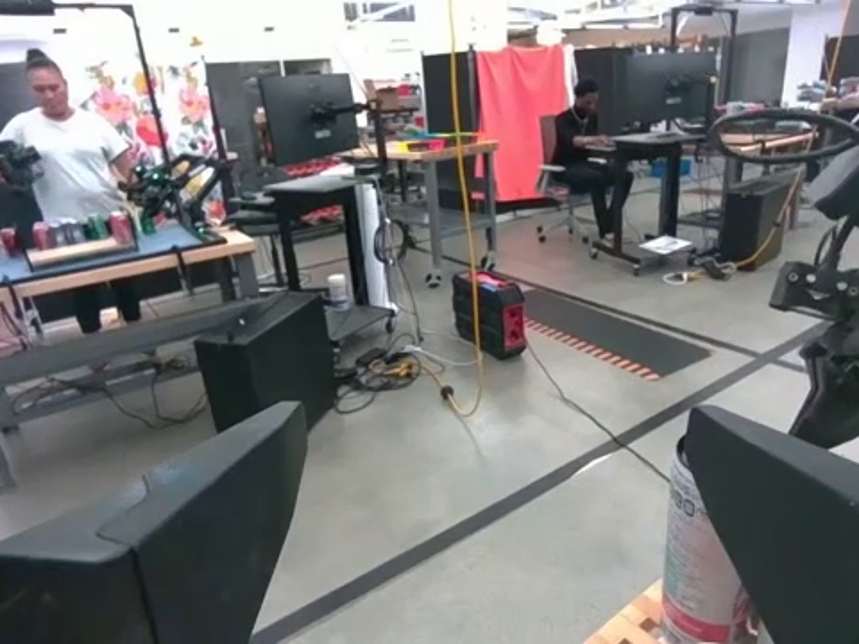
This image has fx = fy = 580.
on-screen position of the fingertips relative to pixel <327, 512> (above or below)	above
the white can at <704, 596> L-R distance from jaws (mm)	right: 148
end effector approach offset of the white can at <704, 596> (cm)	17.9
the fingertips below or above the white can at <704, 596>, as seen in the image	above
